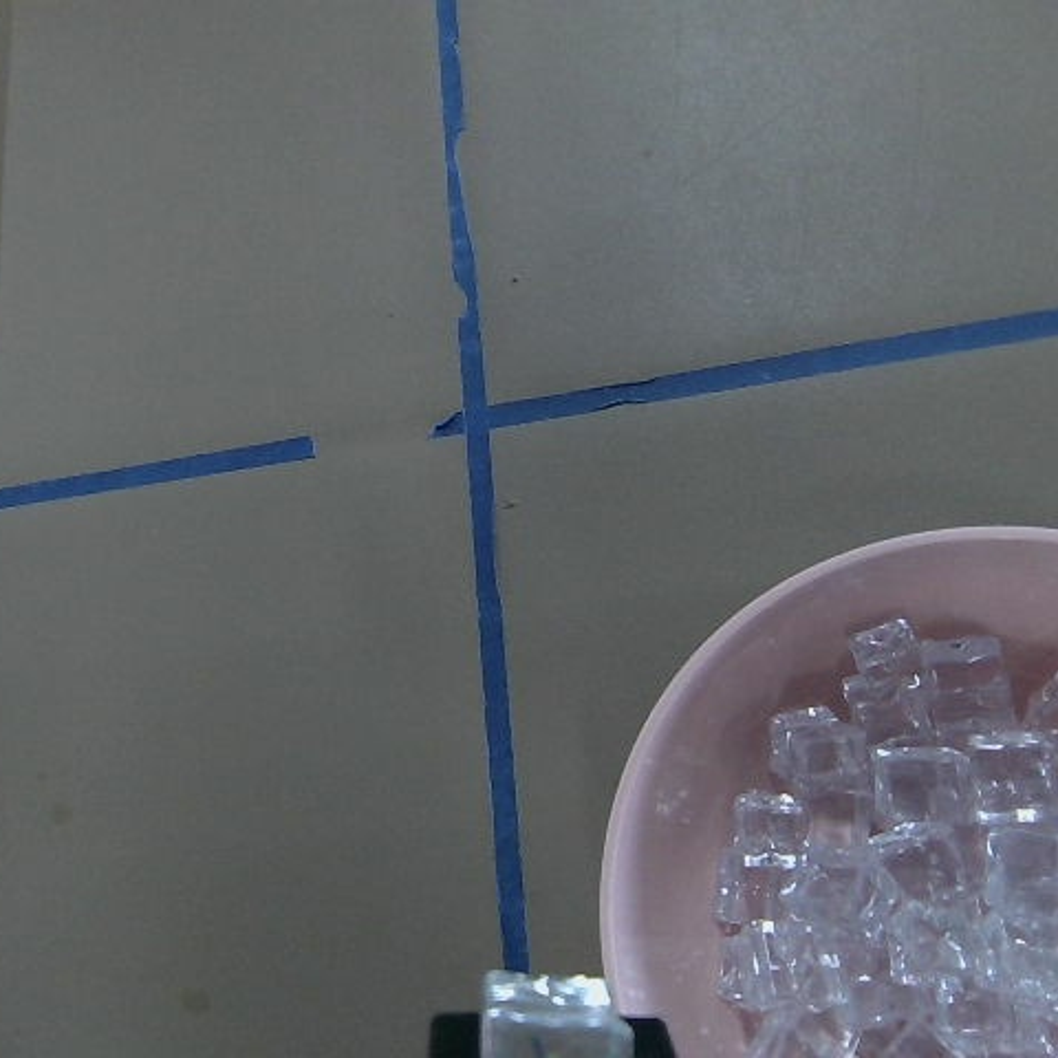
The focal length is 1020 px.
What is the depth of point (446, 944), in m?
0.38
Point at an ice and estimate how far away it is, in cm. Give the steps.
Position in the image: (1012, 761)
Endpoints: (1010, 731), (1017, 822)
Size in pixels = √((1017 - 1010)² + (822 - 731)²) = 91 px
Real size ≈ 2.6 cm
Depth = focal length × real size / size in pixels = 1020 × 2.6 / 91 = 29.1 cm
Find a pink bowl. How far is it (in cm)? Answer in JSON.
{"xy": [1056, 594], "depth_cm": 28.0}
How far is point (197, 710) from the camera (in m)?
0.42
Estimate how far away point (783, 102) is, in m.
0.41
